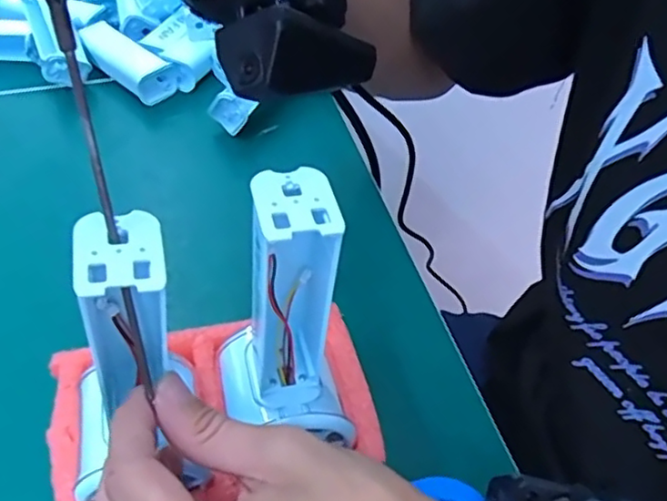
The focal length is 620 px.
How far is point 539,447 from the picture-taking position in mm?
378

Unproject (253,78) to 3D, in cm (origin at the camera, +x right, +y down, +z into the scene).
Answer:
(-2.9, -6.1, 22.1)

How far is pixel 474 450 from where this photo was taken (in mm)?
317

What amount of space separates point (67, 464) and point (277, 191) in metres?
0.156

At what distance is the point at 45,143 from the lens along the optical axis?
1.571ft

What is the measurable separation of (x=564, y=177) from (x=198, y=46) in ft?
1.123

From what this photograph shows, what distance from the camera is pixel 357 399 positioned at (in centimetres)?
28.2

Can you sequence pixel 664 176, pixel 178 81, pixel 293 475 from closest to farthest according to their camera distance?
pixel 293 475 < pixel 664 176 < pixel 178 81

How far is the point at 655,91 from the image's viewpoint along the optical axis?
25.1 centimetres

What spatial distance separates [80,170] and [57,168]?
17 mm

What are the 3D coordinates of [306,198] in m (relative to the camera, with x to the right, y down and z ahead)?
(-0.009, -0.017, 0.198)

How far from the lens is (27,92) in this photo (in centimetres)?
51.3

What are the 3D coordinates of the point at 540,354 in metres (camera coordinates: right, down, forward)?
(0.136, 0.070, 0.420)

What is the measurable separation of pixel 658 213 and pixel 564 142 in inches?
2.81

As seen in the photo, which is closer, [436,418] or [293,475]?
[293,475]

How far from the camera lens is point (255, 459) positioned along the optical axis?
0.191m

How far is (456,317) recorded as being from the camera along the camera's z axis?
562 mm

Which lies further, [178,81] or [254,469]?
[178,81]

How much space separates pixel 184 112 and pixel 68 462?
0.332 metres

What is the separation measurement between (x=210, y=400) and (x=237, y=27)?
6.37 inches

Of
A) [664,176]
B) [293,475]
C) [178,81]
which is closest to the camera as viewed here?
[293,475]

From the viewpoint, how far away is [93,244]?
17.7cm

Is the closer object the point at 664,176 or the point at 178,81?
the point at 664,176
